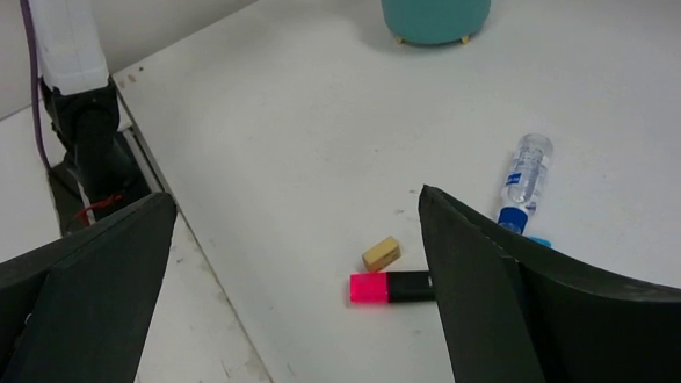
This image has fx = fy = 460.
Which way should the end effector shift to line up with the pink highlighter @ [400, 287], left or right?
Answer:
Right
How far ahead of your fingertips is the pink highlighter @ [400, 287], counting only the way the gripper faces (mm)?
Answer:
Approximately 69 millimetres
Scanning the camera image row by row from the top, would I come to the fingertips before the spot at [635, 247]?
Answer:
Yes
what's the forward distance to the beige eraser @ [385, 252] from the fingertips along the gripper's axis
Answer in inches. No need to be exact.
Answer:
Approximately 4 inches
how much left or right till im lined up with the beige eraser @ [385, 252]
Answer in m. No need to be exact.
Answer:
Right: 0.07 metres
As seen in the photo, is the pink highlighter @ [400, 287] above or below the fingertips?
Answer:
Below
